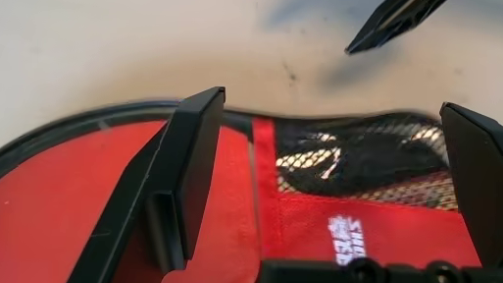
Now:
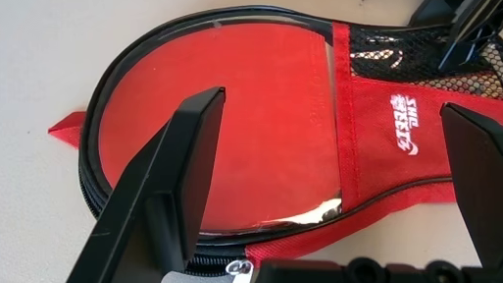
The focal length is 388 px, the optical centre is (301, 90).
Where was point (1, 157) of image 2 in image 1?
out of view
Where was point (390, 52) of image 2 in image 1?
[326, 153]
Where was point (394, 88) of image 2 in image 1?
[333, 207]
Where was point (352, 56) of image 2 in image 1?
[278, 164]
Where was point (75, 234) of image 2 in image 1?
out of view
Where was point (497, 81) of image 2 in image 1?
[451, 183]
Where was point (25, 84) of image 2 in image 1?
out of view
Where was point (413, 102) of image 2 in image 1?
[357, 225]
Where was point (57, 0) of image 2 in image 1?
out of view
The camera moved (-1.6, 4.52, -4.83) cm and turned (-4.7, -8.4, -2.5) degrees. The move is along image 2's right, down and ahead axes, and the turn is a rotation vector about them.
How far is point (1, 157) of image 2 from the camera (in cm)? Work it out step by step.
Match in image 1: out of view, so can't triangulate
Depth by eye: about 24.8 cm
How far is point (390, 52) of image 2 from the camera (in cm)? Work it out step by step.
Match in image 1: (326, 153)
Lens distortion: small
With the camera's turn undone = (326, 153) rotated by (4.7, 8.4, 2.5) degrees = (381, 124)
Shift in y = 124 - 52 = 72 px
Pixels from centre = 124 - 90 = 34 px
Depth = (focal length * move down - pixels from centre * move ahead) / shift = (388 * 4.52 - 34 * (-4.83)) / 72 = (1753.76 - (-164.22)) / 72 = 1917.98 / 72 = 26.6 cm
